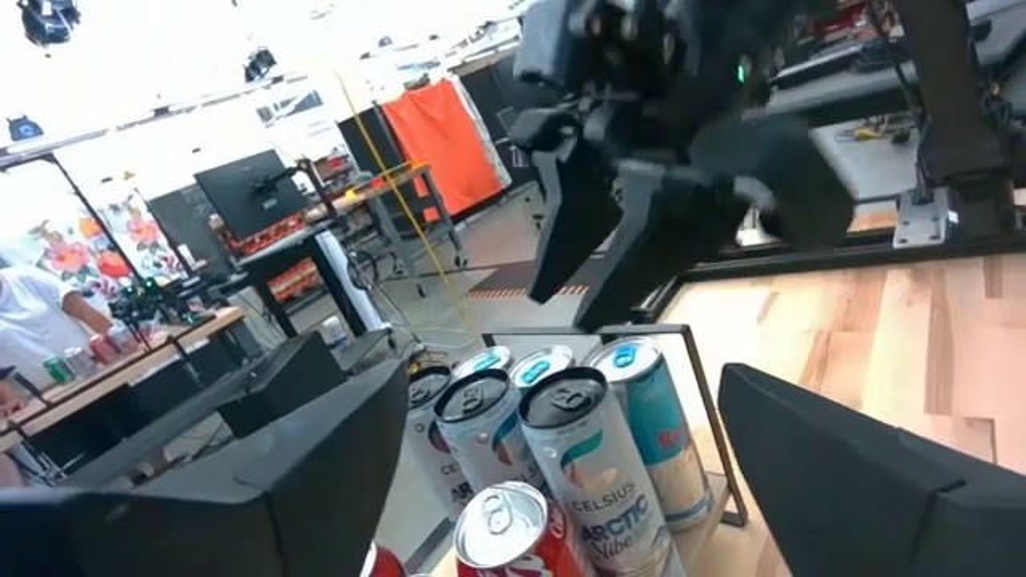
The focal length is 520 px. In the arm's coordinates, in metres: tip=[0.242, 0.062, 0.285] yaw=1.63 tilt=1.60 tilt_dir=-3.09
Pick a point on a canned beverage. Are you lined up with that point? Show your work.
Canned beverage: at (428, 382)
Going straight down, the gripper lands: below the picture
Gap right in the picture ~ -0.118 m
Gap up in the picture ~ 0.248 m
Picture right, in the arm's axes = (cos(yaw), sin(yaw)) = (cos(1.63), sin(1.63)) = (-0.059, 0.998)
Picture up, in the arm's axes = (-sin(yaw), cos(yaw)) = (-0.998, -0.059)
Move = gap right * picture right + gap up * picture up = -0.118 * (-0.059, 0.998) + 0.248 * (-0.998, -0.059) = (-0.241, -0.132) m
Target = tip + move = (0.242, 0.062) + (-0.241, -0.132) = (0.001, -0.070) m
Length of the move = sqrt((-0.241)**2 + (-0.132)**2) = 0.275 m
Lined up (within 0.02 m)? 0.275 >= 0.02, so no
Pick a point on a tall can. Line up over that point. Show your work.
Tall can: at (571, 415)
Going straight down, the gripper lands: below the picture
Gap right in the picture ~ -0.017 m
Gap up in the picture ~ 0.152 m
Picture right, in the arm's axes = (cos(yaw), sin(yaw)) = (cos(1.63), sin(1.63)) = (-0.059, 0.998)
Picture up, in the arm's axes = (-sin(yaw), cos(yaw)) = (-0.998, -0.059)
Move = gap right * picture right + gap up * picture up = -0.017 * (-0.059, 0.998) + 0.152 * (-0.998, -0.059) = (-0.151, -0.026) m
Target = tip + move = (0.242, 0.062) + (-0.151, -0.026) = (0.091, 0.036) m
Length of the move = sqrt((-0.151)**2 + (-0.026)**2) = 0.153 m
Already lined up (within 0.02 m)? 0.153 >= 0.02, so no
